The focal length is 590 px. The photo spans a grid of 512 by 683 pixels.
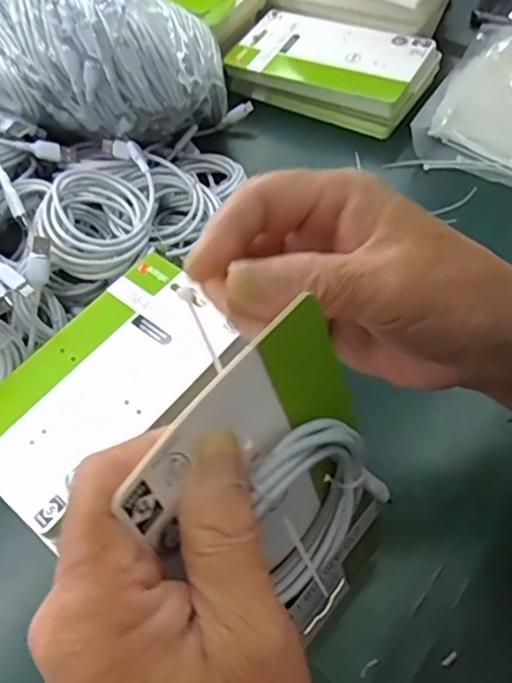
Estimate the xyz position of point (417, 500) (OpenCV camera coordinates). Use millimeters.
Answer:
(98, 97, 358)

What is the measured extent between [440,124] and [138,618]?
485 mm

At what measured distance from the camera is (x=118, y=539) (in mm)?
163

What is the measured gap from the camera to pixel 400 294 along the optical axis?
0.215 meters

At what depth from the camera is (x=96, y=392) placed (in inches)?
14.44

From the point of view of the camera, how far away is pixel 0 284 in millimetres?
381

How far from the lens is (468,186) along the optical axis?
0.502 metres

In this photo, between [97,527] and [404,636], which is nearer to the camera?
[97,527]

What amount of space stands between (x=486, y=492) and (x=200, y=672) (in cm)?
25.3

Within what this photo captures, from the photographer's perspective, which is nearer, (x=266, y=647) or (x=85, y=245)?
(x=266, y=647)

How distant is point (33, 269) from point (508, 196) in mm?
377

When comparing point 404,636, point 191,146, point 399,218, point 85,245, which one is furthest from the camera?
point 191,146

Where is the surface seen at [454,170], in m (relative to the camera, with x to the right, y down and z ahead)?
(0.171, -0.147, 0.507)

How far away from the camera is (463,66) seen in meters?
0.546

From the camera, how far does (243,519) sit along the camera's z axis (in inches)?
7.05

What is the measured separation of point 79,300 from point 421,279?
12.35 inches

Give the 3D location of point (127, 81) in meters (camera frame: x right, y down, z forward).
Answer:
(-0.093, -0.189, 0.434)

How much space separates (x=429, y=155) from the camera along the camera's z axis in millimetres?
515

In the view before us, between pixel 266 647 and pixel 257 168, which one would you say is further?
pixel 257 168

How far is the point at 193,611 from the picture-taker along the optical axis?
16.7 centimetres

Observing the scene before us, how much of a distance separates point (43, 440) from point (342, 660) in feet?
0.686

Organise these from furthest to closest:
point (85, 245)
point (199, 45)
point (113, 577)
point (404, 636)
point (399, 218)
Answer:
point (199, 45)
point (85, 245)
point (404, 636)
point (399, 218)
point (113, 577)

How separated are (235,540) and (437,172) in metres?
0.424
